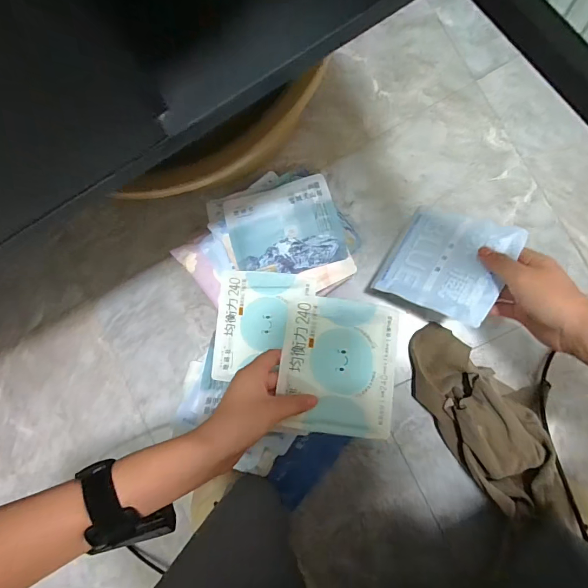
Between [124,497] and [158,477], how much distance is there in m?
0.025

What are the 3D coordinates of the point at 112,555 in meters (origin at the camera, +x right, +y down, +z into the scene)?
(-0.259, 0.375, 0.546)

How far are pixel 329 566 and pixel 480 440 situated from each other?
0.246 m

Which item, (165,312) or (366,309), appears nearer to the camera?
(366,309)

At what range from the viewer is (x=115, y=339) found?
0.552 meters

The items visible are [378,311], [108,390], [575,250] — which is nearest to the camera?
[378,311]

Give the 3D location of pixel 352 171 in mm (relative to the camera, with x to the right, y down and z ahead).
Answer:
(78, -161, 523)

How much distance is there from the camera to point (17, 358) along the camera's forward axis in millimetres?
573

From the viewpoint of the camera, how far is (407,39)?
1.729 ft

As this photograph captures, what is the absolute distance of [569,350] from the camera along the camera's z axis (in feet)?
1.059

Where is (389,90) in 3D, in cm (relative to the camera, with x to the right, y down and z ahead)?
(12.5, -26.6, 52.2)

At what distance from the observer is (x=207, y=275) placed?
0.495 m

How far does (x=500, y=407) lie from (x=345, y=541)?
253mm

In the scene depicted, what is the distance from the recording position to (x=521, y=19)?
0.670ft

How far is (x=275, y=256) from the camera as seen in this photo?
18.56 inches

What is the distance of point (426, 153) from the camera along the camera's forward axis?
509 mm

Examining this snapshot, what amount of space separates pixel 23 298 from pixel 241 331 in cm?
35.5

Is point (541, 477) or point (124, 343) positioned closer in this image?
point (541, 477)

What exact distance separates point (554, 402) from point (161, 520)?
443mm

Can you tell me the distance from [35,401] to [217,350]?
1.049 ft

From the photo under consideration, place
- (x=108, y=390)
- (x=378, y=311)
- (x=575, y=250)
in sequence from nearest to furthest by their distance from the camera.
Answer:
(x=378, y=311), (x=575, y=250), (x=108, y=390)

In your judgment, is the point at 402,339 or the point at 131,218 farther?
the point at 131,218

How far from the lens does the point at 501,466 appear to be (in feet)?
1.392
